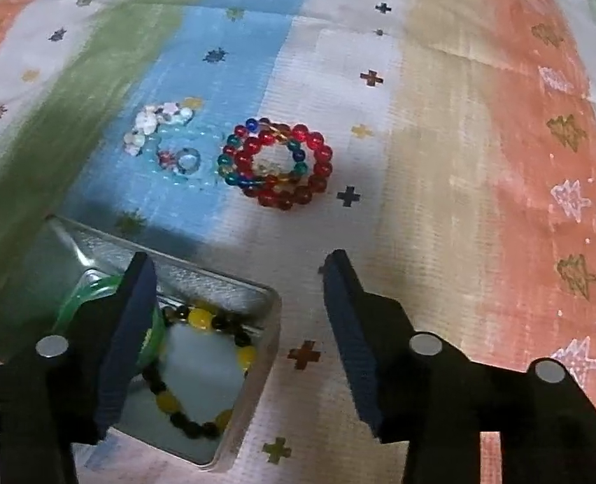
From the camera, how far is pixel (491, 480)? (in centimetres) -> It's about 21.5 cm away.
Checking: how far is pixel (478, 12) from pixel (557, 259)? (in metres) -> ~0.277 m
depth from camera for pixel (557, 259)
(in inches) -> About 11.1 in.
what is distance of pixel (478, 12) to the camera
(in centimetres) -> It's 38.7 cm away.
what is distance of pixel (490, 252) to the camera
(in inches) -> Estimated at 11.2 in.
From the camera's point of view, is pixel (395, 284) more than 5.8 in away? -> Yes.
